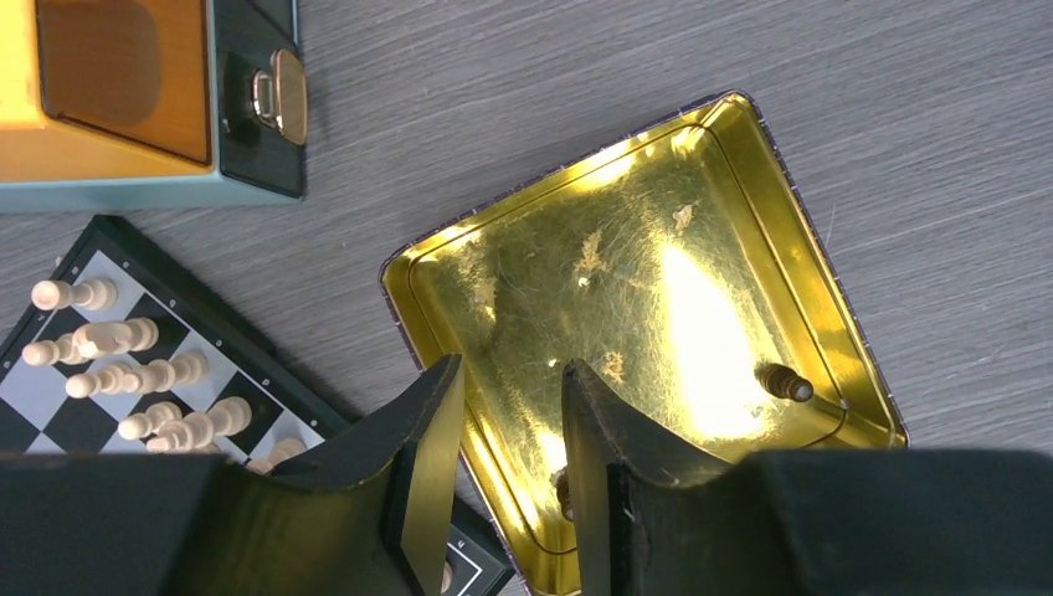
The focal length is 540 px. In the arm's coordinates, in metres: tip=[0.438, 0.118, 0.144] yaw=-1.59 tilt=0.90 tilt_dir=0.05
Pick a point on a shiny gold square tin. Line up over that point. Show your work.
Shiny gold square tin: at (641, 266)
Spot straight below the gripper: (534, 345)
Offset right in the picture ≈ 0.053 m
Offset up in the picture ≈ 0.039 m
Picture right, in the arm's axes = (cos(yaw), sin(yaw)) = (cos(-1.59), sin(-1.59)) = (-0.019, -1.000)
Picture up, in the arm's axes = (-sin(yaw), cos(yaw)) = (1.000, -0.019)
Move = offset right * picture right + offset up * picture up = 0.053 * (-0.019, -1.000) + 0.039 * (1.000, -0.019) = (0.038, -0.054) m
Target = tip + move = (0.438, 0.118) + (0.038, -0.054) = (0.476, 0.064) m
Distance to move = sqrt(0.038^2 + (-0.054)^2) = 0.066 m
Lined up already (within 0.02 m)? 0.066 >= 0.02, so no
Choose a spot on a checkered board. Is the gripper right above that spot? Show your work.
Checkered board: at (52, 422)
Spot straight below the gripper: (534, 345)
Offset right in the picture ≈ -0.251 m
Offset up in the picture ≈ -0.041 m
Picture right, in the arm's axes = (cos(yaw), sin(yaw)) = (cos(-1.59), sin(-1.59)) = (-0.019, -1.000)
Picture up, in the arm's axes = (-sin(yaw), cos(yaw)) = (1.000, -0.019)
Move = offset right * picture right + offset up * picture up = -0.251 * (-0.019, -1.000) + (-0.041) * (1.000, -0.019) = (-0.036, 0.252) m
Target = tip + move = (0.438, 0.118) + (-0.036, 0.252) = (0.402, 0.370) m
Distance to move = sqrt((-0.036)^2 + 0.252^2) = 0.255 m
Lined up (within 0.02 m)? 0.255 >= 0.02, so no
